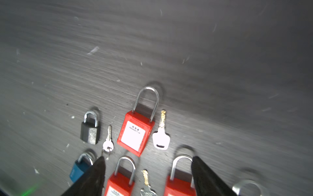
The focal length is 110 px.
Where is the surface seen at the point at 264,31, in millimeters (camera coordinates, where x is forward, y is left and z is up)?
(113, -118, 65)

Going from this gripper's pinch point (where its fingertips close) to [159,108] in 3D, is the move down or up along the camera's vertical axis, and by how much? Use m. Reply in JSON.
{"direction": "up", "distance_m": 0.037}

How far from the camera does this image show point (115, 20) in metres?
0.16

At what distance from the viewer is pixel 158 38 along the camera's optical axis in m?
0.14

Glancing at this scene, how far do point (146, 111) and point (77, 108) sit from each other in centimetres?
13.1

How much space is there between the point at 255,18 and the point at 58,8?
280 millimetres

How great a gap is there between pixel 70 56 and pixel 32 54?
9.7 centimetres

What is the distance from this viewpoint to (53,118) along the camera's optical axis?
21.6 centimetres

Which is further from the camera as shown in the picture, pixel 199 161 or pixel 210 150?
pixel 210 150

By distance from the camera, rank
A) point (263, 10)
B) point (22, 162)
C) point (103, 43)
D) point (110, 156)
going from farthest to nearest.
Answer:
point (22, 162), point (110, 156), point (103, 43), point (263, 10)

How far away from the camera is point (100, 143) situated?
190mm

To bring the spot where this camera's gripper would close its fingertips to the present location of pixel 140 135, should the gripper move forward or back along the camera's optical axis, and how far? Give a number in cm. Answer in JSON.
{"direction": "forward", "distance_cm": 5.0}

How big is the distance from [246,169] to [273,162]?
0.090 ft

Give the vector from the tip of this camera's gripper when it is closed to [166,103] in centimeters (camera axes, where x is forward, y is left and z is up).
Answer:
(5.6, -2.3, 4.5)

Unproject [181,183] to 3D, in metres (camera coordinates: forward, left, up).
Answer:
(0.146, -0.043, -0.106)

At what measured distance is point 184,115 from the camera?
0.475 ft

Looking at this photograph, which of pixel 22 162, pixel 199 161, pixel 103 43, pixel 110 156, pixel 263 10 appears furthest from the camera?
pixel 22 162

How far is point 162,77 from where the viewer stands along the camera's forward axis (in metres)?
0.15

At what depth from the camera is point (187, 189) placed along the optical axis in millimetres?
139

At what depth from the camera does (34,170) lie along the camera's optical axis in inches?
10.05

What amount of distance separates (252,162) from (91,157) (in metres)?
0.23

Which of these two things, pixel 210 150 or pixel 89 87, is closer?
pixel 210 150

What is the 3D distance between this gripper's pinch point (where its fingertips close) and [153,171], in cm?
9.0

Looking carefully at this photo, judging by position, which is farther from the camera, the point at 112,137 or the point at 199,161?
the point at 112,137

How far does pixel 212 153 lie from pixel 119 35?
7.67 inches

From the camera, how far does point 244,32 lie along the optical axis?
11.7 cm

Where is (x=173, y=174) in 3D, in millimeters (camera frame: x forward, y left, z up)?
(151, -32, -97)
